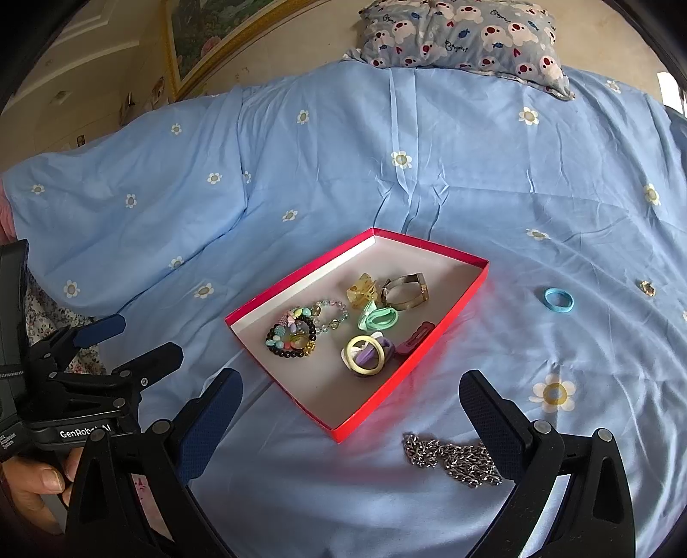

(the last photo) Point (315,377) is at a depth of 248 millimetres.
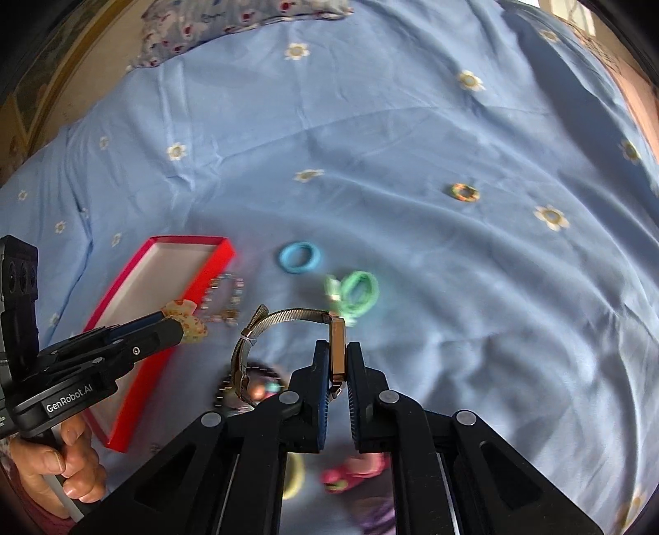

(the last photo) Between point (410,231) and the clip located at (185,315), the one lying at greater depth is point (410,231).
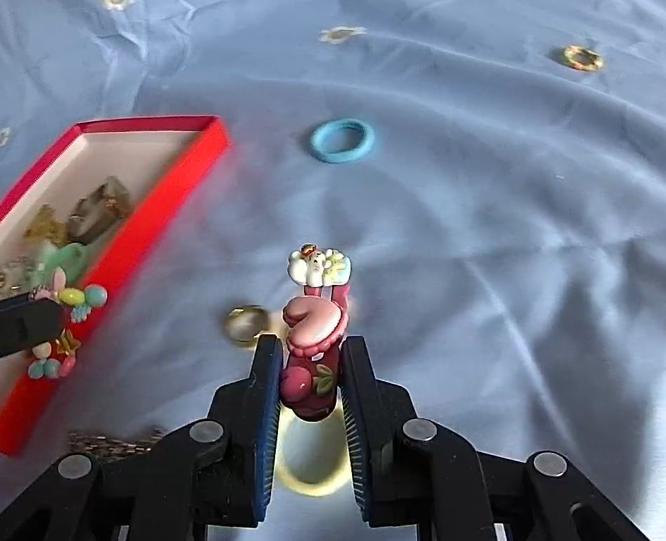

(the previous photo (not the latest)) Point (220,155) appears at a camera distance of 427 millimetres.
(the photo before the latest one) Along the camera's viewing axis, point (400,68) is 313 millimetres out.
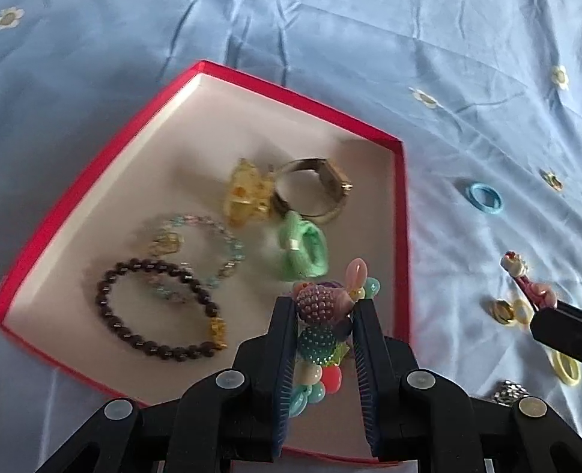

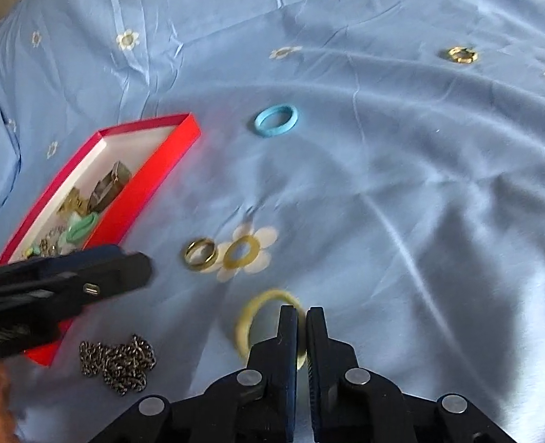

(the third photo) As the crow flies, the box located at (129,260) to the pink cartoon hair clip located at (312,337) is 187 millimetres.
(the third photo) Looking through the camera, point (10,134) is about 536 millimetres away.
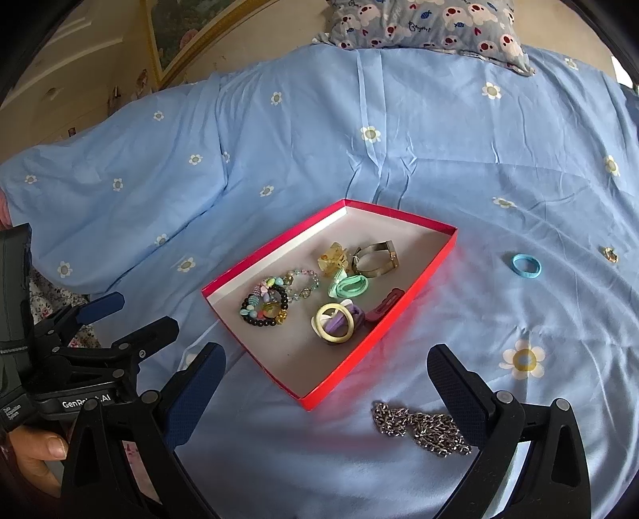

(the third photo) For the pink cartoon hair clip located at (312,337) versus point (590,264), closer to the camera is the pink cartoon hair clip located at (312,337).
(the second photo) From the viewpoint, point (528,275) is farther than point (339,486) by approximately 51 millimetres.
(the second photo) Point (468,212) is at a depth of 230 millimetres.
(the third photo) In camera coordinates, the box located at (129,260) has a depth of 256 millimetres.
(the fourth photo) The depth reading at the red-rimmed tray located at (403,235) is 259 millimetres.
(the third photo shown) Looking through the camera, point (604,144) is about 201 millimetres away.
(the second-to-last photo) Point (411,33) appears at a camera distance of 298 millimetres.
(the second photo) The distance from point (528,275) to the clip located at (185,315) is 265 millimetres.
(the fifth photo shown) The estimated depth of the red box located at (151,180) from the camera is 282 millimetres.
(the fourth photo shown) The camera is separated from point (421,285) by 259 millimetres.
